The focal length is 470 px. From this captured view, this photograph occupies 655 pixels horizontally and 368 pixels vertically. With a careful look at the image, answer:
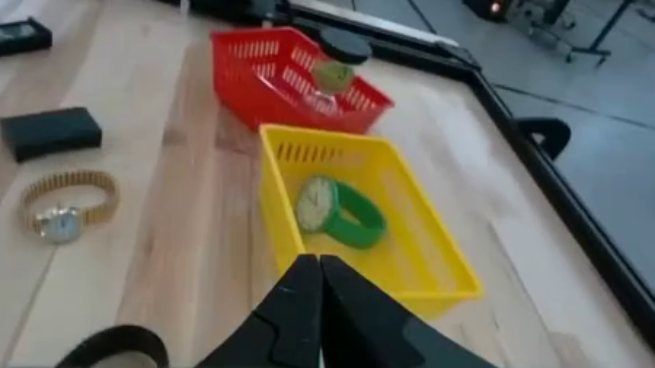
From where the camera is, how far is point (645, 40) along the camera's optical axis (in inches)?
219.82

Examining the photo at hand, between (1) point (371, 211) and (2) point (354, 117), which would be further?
(2) point (354, 117)

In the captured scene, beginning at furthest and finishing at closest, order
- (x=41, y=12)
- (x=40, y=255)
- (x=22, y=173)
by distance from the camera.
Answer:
(x=41, y=12) > (x=22, y=173) > (x=40, y=255)

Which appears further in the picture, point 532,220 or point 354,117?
point 532,220

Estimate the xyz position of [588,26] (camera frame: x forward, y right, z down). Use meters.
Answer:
(4.599, 2.354, -1.426)

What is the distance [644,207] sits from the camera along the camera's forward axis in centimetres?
260.7

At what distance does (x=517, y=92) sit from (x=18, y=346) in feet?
11.219

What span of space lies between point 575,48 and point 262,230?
4574 millimetres

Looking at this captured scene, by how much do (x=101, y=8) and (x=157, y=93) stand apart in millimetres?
179

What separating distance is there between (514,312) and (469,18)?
170.19 inches

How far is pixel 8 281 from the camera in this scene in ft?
0.786

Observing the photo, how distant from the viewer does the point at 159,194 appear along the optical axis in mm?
332

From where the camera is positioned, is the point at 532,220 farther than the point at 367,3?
No

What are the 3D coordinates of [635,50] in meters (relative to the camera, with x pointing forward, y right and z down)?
(5.151, 3.082, -1.347)

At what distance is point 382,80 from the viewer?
0.625m

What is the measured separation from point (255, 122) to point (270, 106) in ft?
0.101

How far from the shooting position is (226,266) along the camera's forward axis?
303 millimetres

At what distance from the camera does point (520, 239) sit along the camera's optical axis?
0.452m

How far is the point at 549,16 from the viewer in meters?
4.253

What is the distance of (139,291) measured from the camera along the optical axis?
0.266 metres

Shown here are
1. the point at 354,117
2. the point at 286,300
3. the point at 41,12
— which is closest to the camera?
the point at 286,300

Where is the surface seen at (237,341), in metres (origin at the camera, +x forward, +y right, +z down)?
(0.065, -0.013, 0.022)

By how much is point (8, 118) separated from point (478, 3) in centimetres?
441.8
